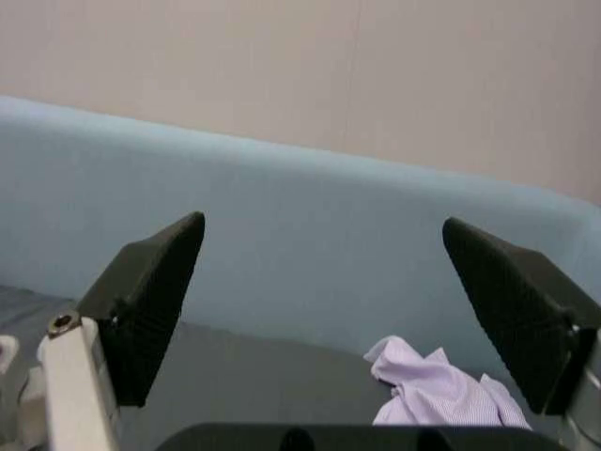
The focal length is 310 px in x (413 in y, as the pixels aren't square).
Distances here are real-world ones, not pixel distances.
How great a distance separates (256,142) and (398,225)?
1.179 ft

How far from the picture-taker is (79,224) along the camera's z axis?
76.1 cm

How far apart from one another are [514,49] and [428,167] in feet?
0.80

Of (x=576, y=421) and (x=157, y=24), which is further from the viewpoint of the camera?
(x=157, y=24)

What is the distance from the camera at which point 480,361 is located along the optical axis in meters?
0.77

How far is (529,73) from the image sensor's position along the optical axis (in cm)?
64.7

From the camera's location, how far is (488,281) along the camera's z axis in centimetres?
10.0

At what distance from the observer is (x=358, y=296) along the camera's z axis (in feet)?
2.49

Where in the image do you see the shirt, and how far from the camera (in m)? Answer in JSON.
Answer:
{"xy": [441, 389], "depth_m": 0.533}

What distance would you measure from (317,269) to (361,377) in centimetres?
21.1

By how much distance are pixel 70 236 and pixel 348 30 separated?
777 millimetres

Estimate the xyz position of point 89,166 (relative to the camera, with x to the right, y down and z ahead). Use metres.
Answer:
(-0.494, -0.108, 0.719)

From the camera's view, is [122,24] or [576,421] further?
[122,24]

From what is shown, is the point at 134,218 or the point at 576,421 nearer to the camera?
the point at 576,421

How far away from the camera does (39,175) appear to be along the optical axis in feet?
2.42

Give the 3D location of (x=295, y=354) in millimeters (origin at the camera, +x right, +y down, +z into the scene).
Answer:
(-6, 219, 702)

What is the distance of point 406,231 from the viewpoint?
70.7 cm

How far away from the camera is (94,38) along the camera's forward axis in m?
0.72
